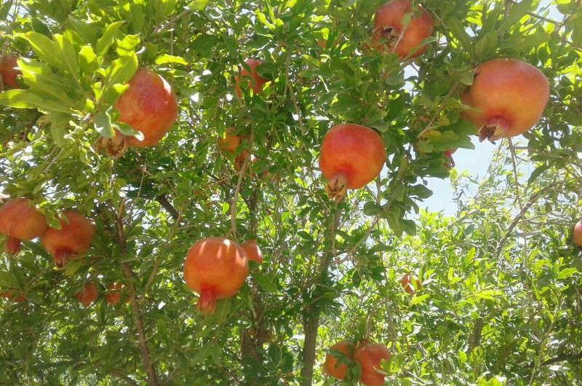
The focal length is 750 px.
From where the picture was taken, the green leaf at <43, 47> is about 68.2 centimetres away.
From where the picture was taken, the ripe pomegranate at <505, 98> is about 77.6 centimetres away.
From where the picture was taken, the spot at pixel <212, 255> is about 85.0 centimetres away.
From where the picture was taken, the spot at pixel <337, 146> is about 80.7 centimetres away.
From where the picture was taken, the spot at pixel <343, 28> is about 91.3 centimetres away.
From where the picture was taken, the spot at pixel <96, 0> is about 82.5 centimetres away.
